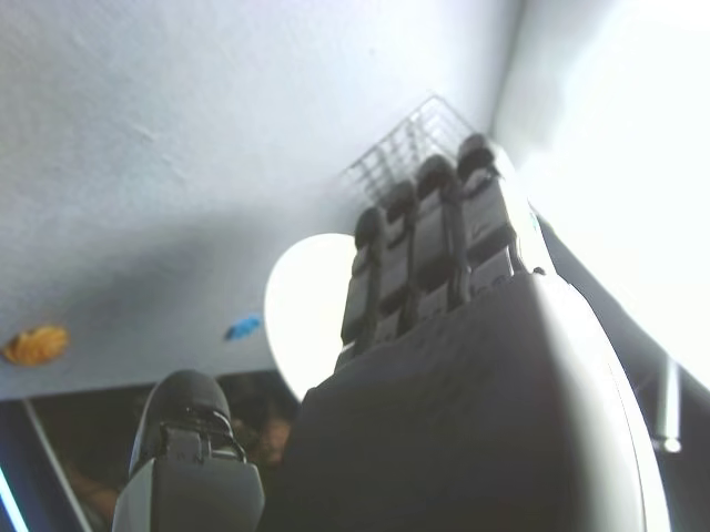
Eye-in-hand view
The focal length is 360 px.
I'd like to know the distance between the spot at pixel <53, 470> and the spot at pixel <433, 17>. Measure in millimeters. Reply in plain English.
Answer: In the real scene, the spot at pixel <53, 470> and the spot at pixel <433, 17> are separated by 729 mm, point to point.
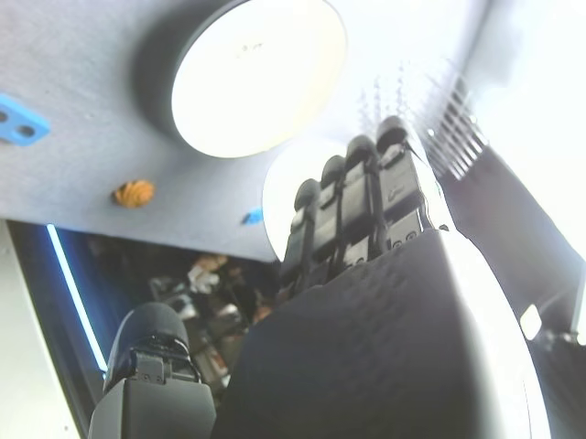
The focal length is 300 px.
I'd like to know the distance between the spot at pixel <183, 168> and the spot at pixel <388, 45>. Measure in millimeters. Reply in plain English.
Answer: In the real scene, the spot at pixel <183, 168> and the spot at pixel <388, 45> are separated by 303 mm, point to point.
